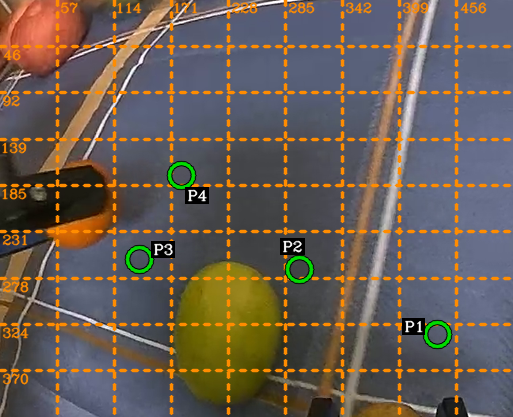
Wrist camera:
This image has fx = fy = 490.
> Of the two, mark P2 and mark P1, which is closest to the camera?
mark P1
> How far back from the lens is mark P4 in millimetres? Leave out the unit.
252
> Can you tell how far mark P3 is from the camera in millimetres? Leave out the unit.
237
